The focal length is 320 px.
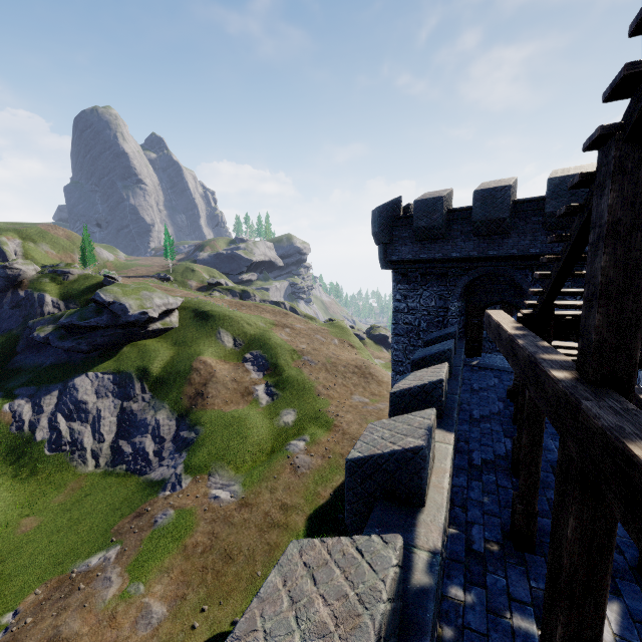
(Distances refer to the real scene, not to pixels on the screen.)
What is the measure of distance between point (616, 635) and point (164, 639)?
17879 mm

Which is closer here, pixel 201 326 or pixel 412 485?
pixel 412 485

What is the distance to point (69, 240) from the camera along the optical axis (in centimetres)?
7144

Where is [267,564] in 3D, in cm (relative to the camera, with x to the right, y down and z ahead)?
(-288, 1305, 1722)

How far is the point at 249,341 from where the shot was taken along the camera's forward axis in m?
46.4

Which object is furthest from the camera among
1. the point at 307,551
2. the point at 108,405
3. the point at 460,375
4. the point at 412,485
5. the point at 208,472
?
the point at 108,405

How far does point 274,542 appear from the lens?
728 inches

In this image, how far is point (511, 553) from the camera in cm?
511

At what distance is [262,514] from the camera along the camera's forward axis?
20641 mm

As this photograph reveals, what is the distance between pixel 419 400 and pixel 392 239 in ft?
35.0

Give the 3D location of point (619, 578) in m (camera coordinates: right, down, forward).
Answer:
(4.30, 3.71, 4.63)

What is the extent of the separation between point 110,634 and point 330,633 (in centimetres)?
1951

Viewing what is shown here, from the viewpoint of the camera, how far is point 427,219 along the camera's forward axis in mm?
14461

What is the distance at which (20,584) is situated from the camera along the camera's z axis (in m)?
19.6

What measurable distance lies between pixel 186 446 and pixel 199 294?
38477mm

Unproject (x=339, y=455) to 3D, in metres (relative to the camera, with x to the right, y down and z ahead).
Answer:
(1.46, 10.59, 25.19)

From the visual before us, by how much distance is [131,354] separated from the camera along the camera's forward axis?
4097 centimetres

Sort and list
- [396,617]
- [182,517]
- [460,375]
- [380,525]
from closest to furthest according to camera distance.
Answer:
[396,617] → [380,525] → [460,375] → [182,517]

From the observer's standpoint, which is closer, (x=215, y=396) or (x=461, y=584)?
(x=461, y=584)

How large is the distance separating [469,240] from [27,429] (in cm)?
4391

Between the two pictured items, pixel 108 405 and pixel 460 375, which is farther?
pixel 108 405

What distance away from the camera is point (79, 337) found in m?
41.3

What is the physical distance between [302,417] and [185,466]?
11.1 meters
